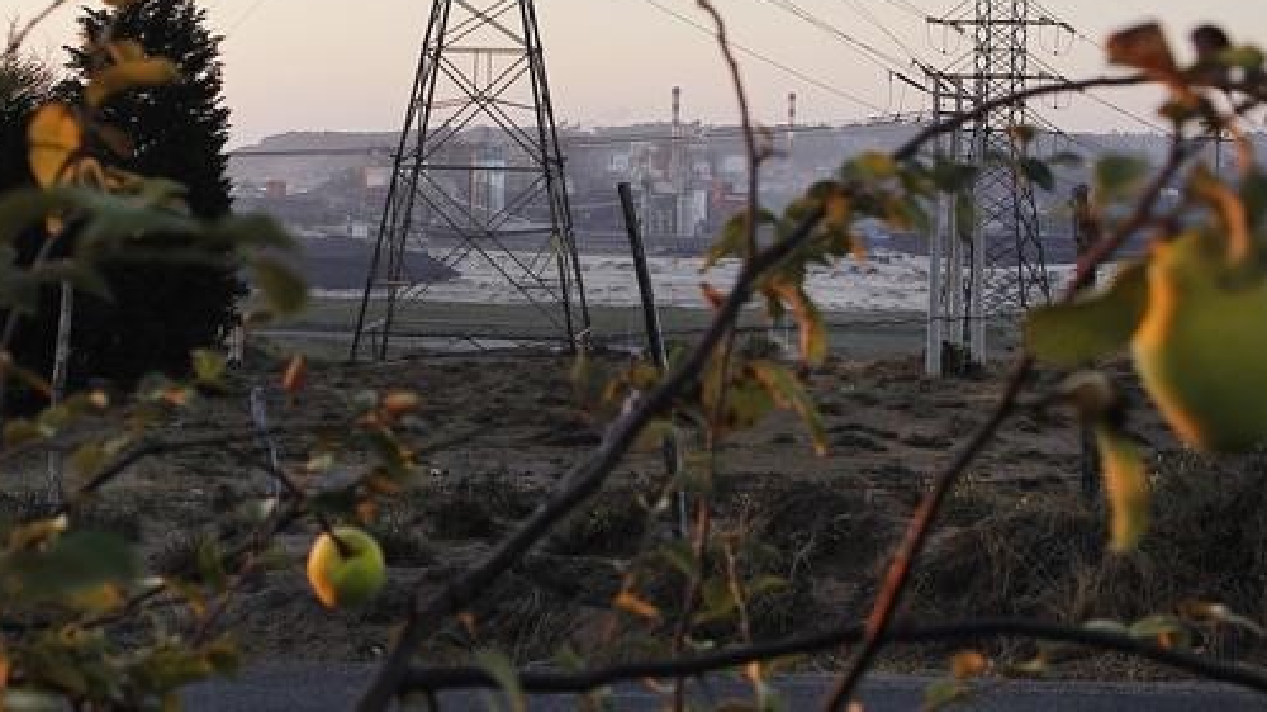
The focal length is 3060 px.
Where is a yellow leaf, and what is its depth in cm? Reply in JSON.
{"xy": [1123, 490], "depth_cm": 109.6}
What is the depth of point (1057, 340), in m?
1.09
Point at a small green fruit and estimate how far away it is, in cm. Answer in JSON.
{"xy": [1222, 345], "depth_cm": 101.2}
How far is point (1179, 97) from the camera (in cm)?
108.8
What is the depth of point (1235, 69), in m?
1.09
